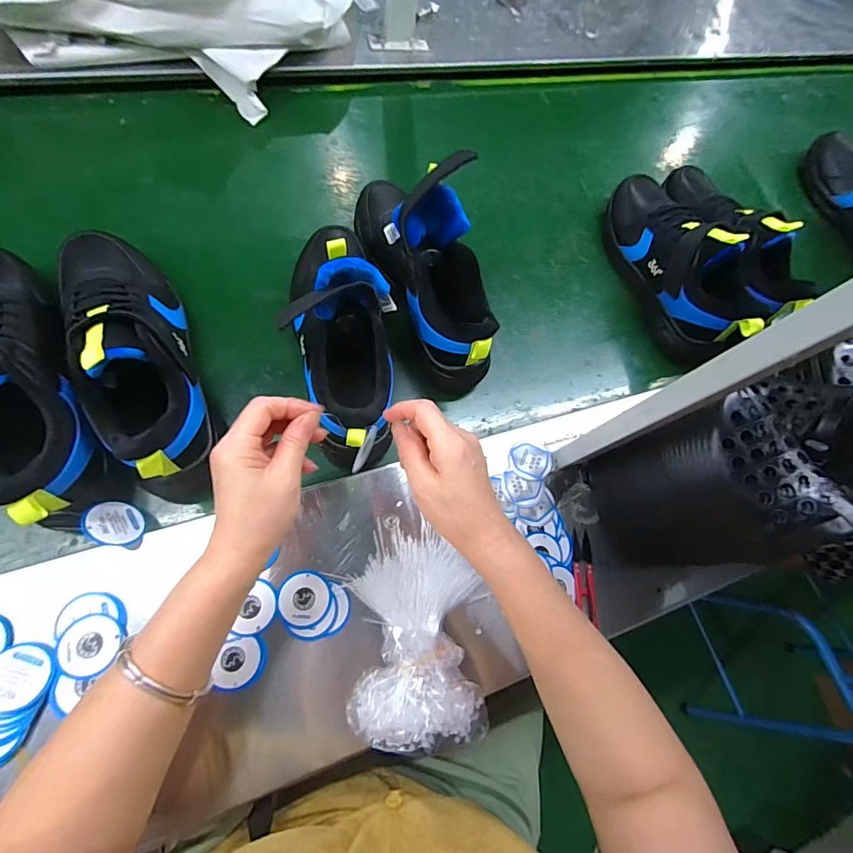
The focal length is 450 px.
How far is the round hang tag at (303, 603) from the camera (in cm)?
41.6
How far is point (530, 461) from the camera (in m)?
0.505
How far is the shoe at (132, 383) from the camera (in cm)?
44.0
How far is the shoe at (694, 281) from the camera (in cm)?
58.8
